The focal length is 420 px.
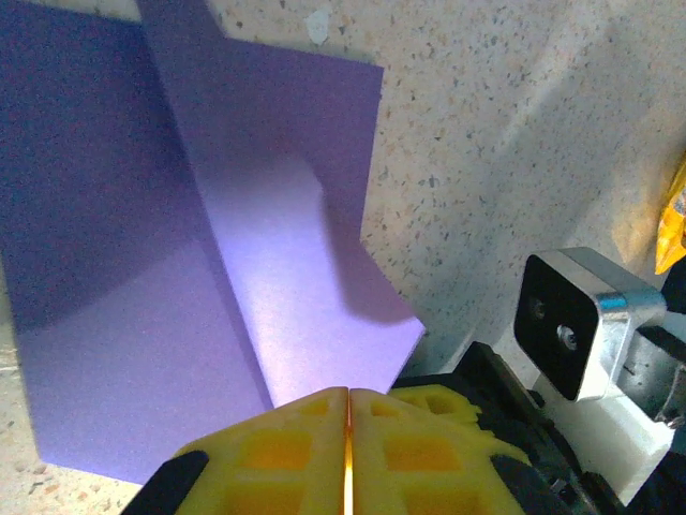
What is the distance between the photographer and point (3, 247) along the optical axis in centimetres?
8.0

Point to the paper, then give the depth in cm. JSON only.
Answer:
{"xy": [268, 236], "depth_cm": 11.8}

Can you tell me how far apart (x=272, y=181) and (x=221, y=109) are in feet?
0.076

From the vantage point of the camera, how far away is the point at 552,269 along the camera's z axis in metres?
0.142

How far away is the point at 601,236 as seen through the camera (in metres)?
0.322

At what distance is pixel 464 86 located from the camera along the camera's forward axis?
0.154 metres

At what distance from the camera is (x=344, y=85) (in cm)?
12.0

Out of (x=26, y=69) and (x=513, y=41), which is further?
(x=513, y=41)

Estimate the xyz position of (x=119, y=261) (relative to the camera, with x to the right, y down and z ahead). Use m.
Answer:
(-0.051, 0.001, 0.095)

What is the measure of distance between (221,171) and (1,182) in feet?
0.143

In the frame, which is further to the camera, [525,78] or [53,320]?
[525,78]

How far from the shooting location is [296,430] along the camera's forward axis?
0.071m

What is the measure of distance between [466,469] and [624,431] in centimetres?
11.6

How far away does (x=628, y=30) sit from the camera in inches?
9.12

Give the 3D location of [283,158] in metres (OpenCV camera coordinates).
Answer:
(-0.016, -0.027, 0.114)

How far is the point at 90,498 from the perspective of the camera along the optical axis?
11.0cm

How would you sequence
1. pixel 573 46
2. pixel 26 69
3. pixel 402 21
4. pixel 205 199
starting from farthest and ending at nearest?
pixel 573 46, pixel 402 21, pixel 205 199, pixel 26 69

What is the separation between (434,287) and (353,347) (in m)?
0.057
